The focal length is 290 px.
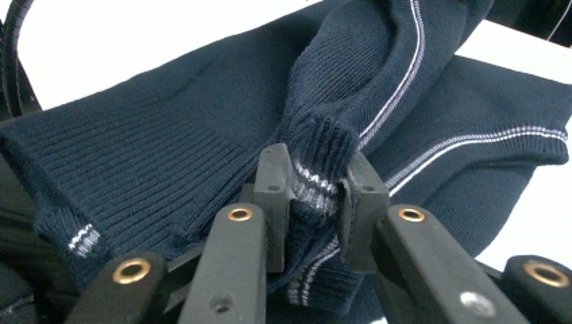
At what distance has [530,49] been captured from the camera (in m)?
0.35

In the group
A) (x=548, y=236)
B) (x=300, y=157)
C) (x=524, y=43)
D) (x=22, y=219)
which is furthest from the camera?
(x=524, y=43)

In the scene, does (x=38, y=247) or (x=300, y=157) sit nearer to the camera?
(x=300, y=157)

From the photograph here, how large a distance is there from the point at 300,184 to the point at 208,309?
54 mm

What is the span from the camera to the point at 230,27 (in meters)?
0.33

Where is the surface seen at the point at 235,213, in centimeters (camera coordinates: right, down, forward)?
(-1.3, 1.3, 7.5)

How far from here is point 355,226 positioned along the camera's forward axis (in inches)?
3.18

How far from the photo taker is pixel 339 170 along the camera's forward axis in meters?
0.09

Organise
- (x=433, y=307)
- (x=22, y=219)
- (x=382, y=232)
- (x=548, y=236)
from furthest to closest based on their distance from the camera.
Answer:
(x=22, y=219)
(x=548, y=236)
(x=382, y=232)
(x=433, y=307)

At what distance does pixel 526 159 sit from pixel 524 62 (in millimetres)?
209

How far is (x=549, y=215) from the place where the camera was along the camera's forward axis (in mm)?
178

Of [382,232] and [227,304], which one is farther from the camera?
[382,232]

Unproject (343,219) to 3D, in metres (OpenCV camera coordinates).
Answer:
(0.017, 0.017, 0.087)

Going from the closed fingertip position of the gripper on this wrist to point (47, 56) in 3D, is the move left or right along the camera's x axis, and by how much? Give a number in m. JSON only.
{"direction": "left", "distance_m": 0.229}

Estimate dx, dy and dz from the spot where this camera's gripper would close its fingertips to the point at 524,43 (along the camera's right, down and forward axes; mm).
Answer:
(290, -154, 253)

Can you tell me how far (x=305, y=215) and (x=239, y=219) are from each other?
0.03m

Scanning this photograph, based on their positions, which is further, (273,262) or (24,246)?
(24,246)

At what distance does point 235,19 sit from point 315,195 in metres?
0.32

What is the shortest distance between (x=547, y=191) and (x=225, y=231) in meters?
0.22

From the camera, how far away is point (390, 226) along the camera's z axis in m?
0.07

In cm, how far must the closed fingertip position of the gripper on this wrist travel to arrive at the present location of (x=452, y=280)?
6.5

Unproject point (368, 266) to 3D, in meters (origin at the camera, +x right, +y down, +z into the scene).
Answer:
(0.024, 0.030, 0.084)

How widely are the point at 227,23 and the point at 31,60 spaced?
0.19 metres

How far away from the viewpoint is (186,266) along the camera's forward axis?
0.07 m

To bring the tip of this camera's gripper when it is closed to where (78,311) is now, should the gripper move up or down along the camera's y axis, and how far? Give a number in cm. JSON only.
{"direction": "down", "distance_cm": 1.8}

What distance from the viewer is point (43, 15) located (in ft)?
1.04

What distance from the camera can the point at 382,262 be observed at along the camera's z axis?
73 millimetres
